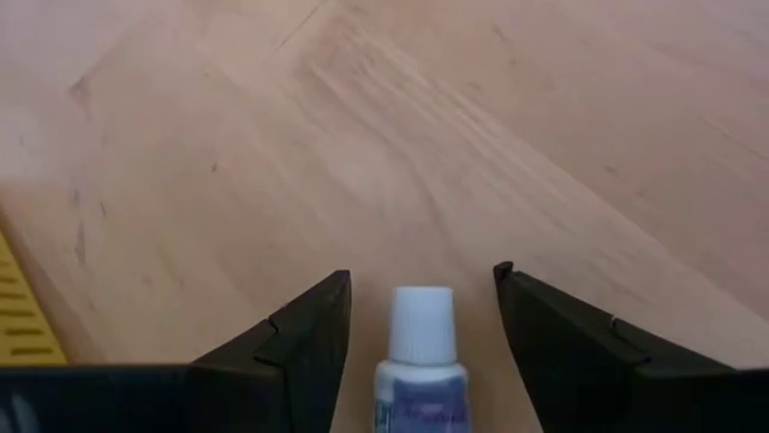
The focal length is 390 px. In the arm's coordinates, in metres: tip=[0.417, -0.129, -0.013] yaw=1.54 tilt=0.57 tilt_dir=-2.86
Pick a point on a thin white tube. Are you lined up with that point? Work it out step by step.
Thin white tube: at (419, 349)
Spot straight below the gripper: (423, 285)
Gap right in the image ≈ 0.001 m
Gap up in the image ≈ -0.014 m
Image right, in the arm's axes = (cos(yaw), sin(yaw)) = (cos(1.54), sin(1.54)) = (0.031, 1.000)
Image up, in the arm's axes = (-sin(yaw), cos(yaw)) = (-1.000, 0.031)
Move = gap right × image right + gap up × image up = 0.001 × (0.031, 1.000) + (-0.014) × (-1.000, 0.031) = (0.014, 0.001) m
Target = tip + move = (0.417, -0.129) + (0.014, 0.001) = (0.431, -0.128) m
Length of the move = √(0.014² + 0.001²) = 0.014 m
Lined up (within 0.02 m)? 0.014 < 0.02, so yes
